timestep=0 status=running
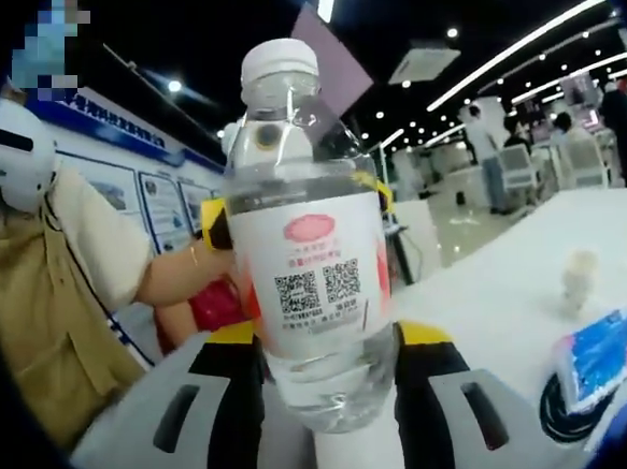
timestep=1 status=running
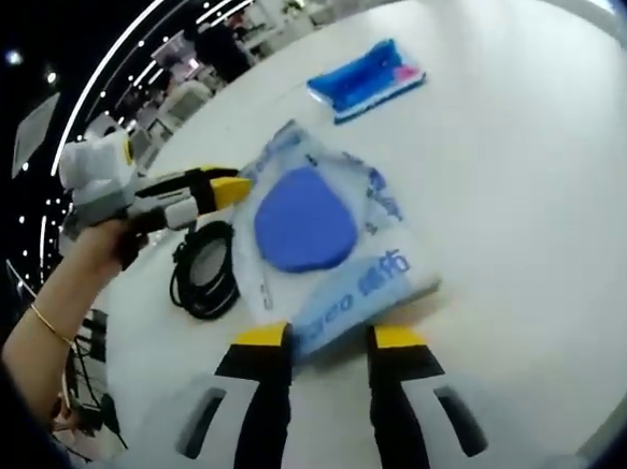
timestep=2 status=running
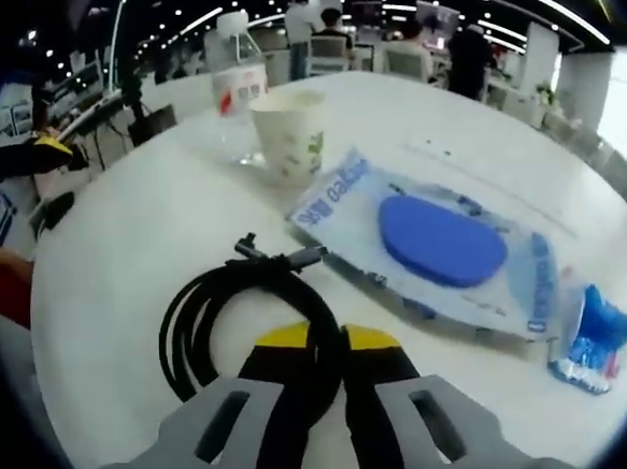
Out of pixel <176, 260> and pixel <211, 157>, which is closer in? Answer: pixel <176, 260>
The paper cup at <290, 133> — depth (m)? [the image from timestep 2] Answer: 0.164
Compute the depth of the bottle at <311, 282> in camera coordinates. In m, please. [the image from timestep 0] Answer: 0.076
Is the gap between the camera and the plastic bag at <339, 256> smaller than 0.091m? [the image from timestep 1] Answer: No
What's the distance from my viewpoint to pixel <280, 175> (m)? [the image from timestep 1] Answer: 0.212
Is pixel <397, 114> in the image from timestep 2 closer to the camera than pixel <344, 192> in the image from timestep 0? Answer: No
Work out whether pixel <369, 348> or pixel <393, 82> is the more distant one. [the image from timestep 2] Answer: pixel <393, 82>
